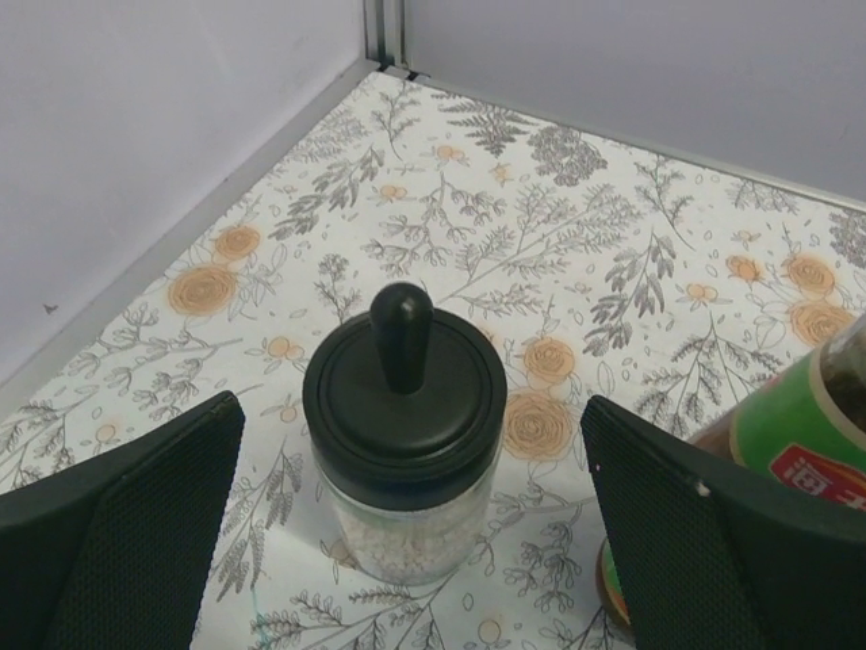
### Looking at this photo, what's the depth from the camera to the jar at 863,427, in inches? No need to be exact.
4 inches or so.

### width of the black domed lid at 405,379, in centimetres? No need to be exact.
6 centimetres, roughly.

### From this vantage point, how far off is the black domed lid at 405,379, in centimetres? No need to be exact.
16 centimetres or so.

